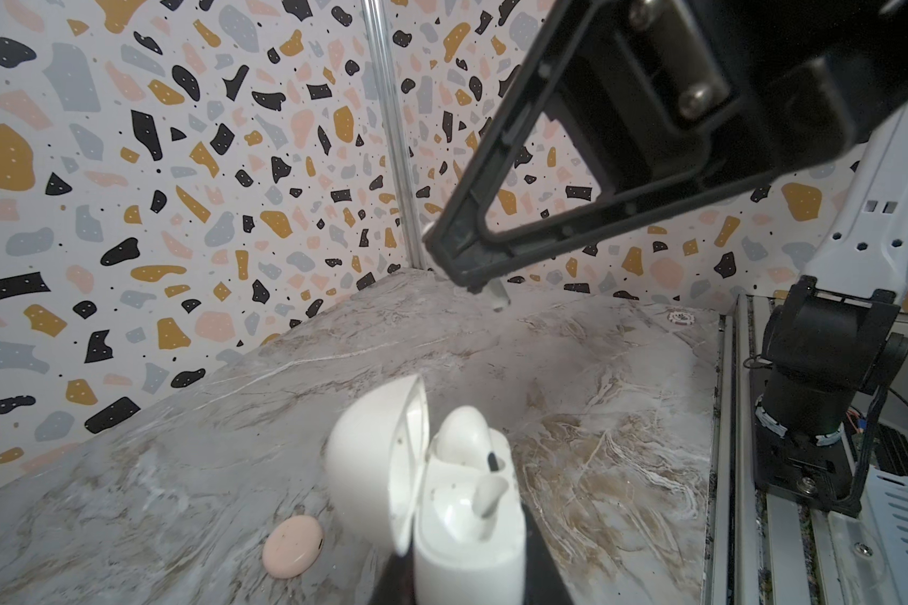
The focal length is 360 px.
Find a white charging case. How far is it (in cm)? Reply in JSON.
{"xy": [418, 489], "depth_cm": 7.4}
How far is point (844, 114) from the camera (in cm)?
6.8
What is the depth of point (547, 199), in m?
0.767
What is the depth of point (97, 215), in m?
0.486
